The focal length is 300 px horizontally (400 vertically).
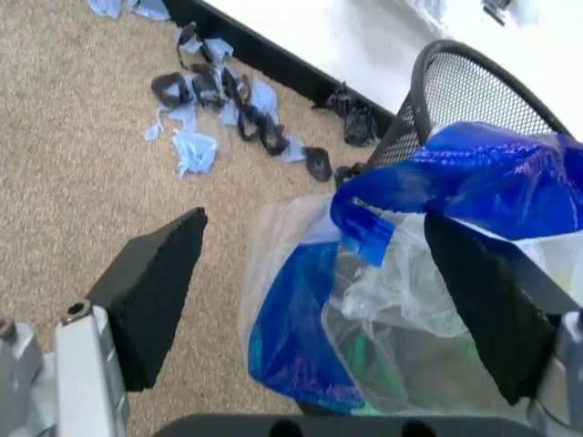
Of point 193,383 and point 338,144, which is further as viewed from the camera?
point 338,144

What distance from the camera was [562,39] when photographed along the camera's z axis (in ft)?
1.531

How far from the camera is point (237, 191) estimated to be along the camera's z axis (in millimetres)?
421

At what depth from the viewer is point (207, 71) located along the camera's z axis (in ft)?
1.555

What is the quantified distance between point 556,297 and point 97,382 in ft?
0.363

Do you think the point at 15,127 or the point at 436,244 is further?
the point at 15,127

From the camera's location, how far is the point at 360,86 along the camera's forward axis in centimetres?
54.6

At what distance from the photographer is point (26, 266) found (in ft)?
0.961

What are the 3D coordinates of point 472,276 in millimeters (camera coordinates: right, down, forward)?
(59, 14, 96)

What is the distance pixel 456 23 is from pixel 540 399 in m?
0.422

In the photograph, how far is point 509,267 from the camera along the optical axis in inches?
3.35

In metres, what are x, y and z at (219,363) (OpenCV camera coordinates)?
(-0.080, 0.122, 0.331)

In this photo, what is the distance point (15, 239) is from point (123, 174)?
0.114 m

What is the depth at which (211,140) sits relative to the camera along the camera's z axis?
0.429 meters

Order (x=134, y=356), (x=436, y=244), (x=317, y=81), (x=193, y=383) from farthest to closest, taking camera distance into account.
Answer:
(x=317, y=81)
(x=193, y=383)
(x=436, y=244)
(x=134, y=356)

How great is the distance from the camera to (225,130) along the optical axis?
450 mm

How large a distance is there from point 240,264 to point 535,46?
53.1cm

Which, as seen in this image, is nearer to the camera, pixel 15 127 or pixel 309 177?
pixel 15 127

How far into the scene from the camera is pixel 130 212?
13.86 inches

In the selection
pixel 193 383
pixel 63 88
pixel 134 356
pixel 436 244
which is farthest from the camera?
pixel 63 88

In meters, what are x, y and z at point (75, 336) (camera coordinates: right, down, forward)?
(-0.050, 0.020, 0.068)

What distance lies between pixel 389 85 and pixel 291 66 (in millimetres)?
180

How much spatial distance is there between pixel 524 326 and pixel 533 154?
36 mm
